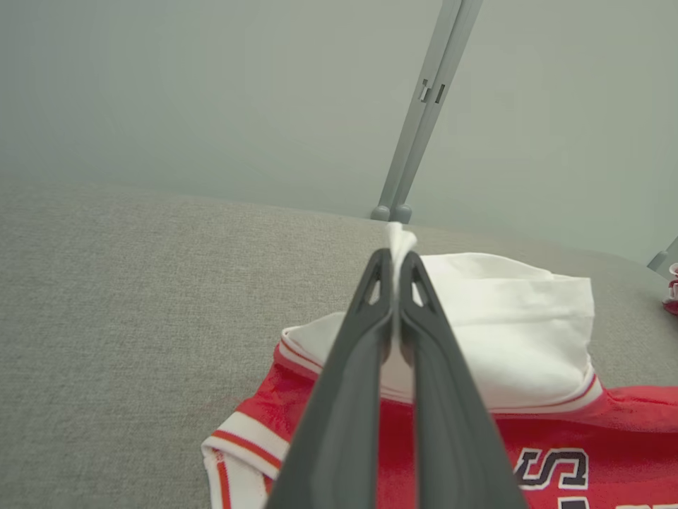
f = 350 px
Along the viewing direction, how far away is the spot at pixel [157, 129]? approximately 22.1 inches
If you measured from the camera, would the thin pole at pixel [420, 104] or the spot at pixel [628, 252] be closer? the thin pole at pixel [420, 104]
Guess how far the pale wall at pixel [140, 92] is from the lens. approximately 20.8 inches
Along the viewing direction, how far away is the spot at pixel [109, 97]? approximately 20.7 inches
